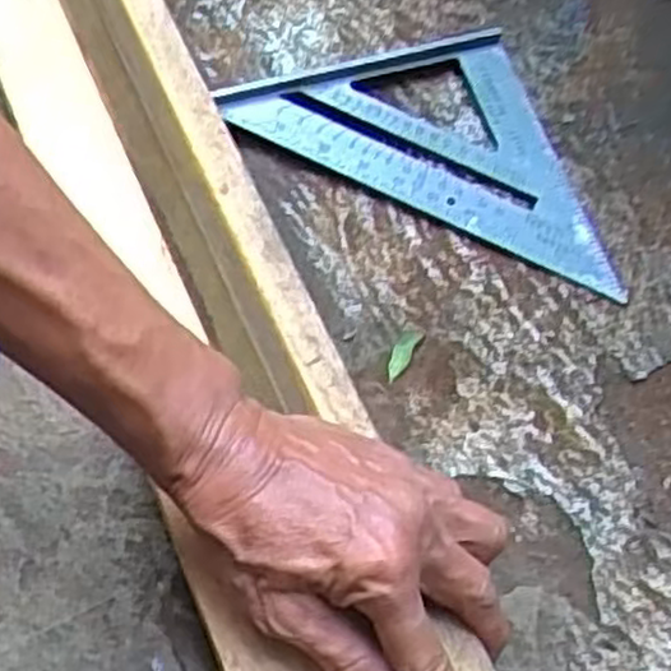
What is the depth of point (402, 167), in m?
0.535
